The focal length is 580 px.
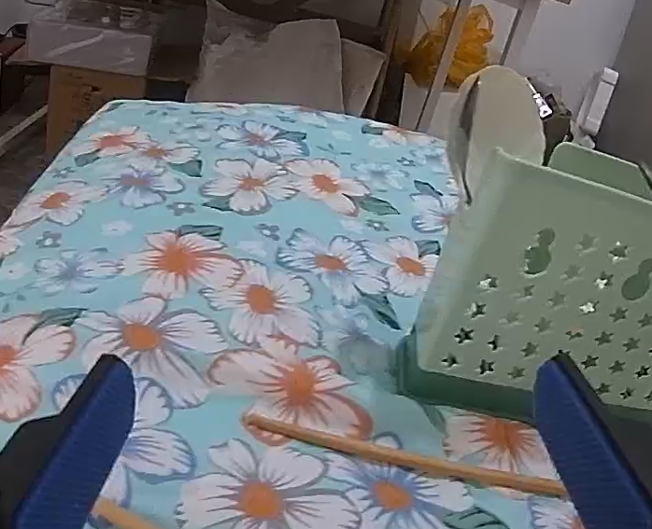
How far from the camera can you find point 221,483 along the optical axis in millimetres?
210

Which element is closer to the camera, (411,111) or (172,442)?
(172,442)

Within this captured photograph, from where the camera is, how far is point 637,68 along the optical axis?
1.939 m

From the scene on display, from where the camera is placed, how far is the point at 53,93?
1.136 m

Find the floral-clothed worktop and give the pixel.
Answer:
(177, 261)

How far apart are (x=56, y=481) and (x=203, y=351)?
0.573 ft

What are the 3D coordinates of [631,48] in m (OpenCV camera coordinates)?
(1.252, -0.859, 1.983)

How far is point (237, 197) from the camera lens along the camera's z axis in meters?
0.388

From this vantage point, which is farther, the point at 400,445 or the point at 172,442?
the point at 400,445

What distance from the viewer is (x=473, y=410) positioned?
0.942 ft

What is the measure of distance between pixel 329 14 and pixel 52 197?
1.650m

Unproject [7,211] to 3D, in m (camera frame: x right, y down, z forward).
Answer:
(-0.703, -0.106, 1.131)

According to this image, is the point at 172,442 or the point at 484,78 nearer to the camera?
the point at 172,442

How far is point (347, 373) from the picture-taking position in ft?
0.949

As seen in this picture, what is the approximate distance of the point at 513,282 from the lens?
25.4cm

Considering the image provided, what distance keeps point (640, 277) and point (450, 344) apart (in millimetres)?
99

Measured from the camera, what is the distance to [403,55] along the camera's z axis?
71.11 inches

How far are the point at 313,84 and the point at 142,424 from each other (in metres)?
1.374
